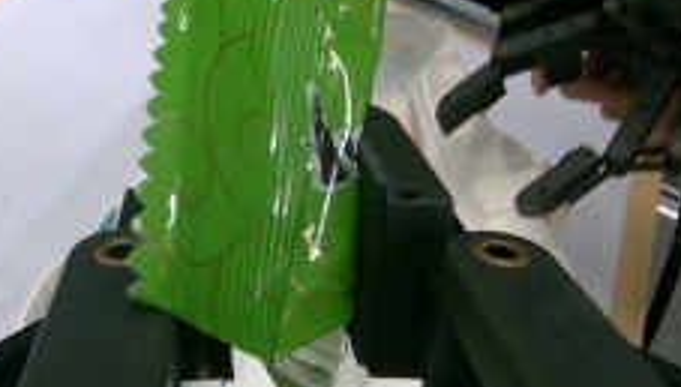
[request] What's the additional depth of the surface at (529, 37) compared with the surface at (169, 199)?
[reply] 26.9cm
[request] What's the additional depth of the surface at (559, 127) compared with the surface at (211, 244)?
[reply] 49.1cm
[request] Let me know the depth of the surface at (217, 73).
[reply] 7.7cm
